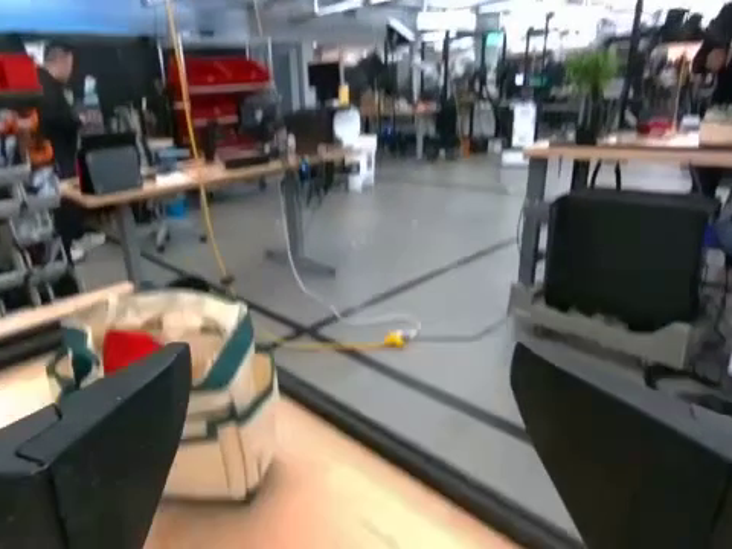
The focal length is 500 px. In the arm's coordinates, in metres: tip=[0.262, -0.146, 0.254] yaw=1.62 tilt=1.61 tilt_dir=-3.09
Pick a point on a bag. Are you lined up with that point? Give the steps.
Bag: pixel (223, 443)
Where the gripper would land if lowered vertically: below the picture
Gap right in the picture ≈ -0.084 m
Gap up in the picture ≈ 0.206 m
Picture right, in the arm's axes = (cos(yaw), sin(yaw)) = (cos(1.62), sin(1.62)) = (-0.049, 0.999)
Picture up, in the arm's axes = (-sin(yaw), cos(yaw)) = (-0.999, -0.049)
Move = gap right * picture right + gap up * picture up = -0.084 * (-0.049, 0.999) + 0.206 * (-0.999, -0.049) = (-0.202, -0.094) m
Target = tip + move = (0.262, -0.146) + (-0.202, -0.094) = (0.060, -0.240) m
Length of the move = sqrt((-0.202)^2 + (-0.094)^2) = 0.223 m
Lined up (within 0.02 m)? 0.223 >= 0.02, so no
